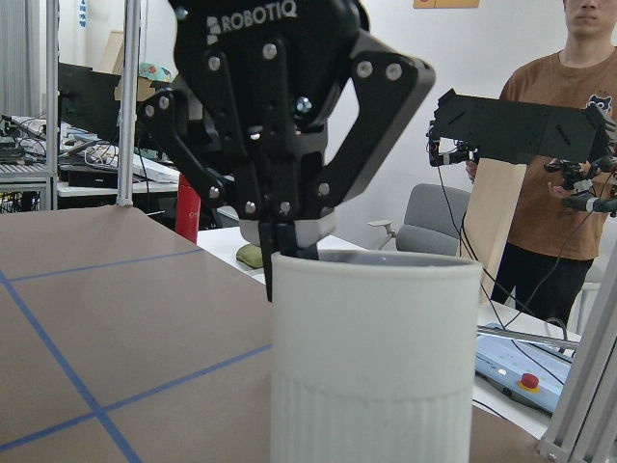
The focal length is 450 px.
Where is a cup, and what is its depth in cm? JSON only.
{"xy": [370, 357], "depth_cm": 16.4}
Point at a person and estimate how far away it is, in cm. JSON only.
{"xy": [542, 229], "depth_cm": 144.6}
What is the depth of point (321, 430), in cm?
17.4
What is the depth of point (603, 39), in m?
1.504
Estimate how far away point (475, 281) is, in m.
0.177
